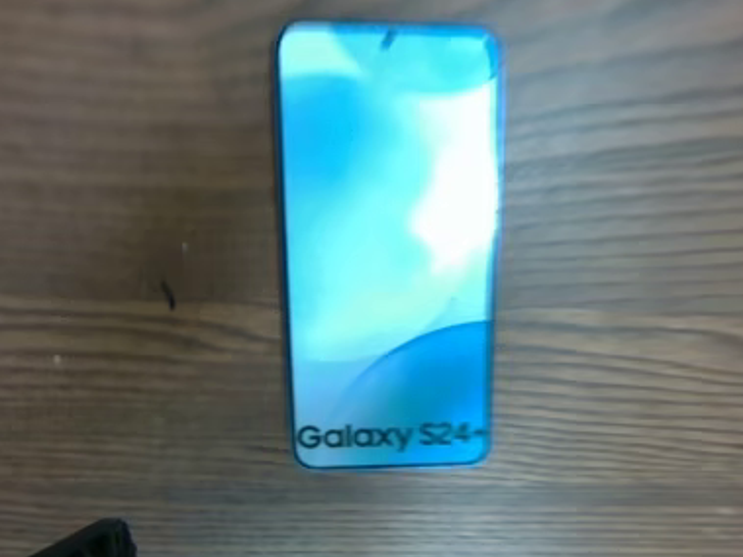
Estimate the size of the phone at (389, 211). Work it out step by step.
True size ≈ 15.9 cm
Endpoints: (389, 24), (389, 465)
Size in pixels = 465 − 24 = 441 px
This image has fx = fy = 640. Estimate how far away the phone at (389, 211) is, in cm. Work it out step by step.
Depth = focal length × true size ÷ size in pixels = 640 × 15.9 ÷ 441 = 23.1 cm
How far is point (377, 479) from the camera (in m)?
0.258
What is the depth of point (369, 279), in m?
0.231
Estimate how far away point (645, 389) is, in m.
0.261
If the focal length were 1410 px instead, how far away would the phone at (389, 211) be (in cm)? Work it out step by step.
Depth = focal length × true size ÷ size in pixels = 1410 × 15.9 ÷ 441 = 50.8 cm
